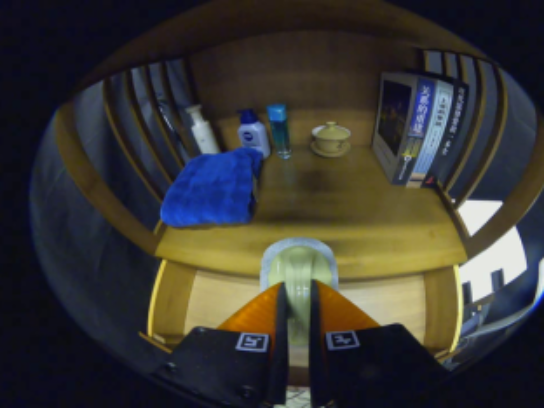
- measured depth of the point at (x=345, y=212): 26 centimeters
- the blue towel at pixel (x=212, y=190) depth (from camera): 26 centimeters
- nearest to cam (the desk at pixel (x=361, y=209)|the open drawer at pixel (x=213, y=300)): the desk
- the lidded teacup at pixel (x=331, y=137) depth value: 31 centimeters
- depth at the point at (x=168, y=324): 22 centimeters
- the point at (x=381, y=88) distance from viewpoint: 25 centimeters
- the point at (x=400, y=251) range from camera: 19 centimeters
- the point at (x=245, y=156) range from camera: 29 centimeters
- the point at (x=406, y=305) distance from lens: 21 centimeters
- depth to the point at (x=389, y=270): 18 centimeters
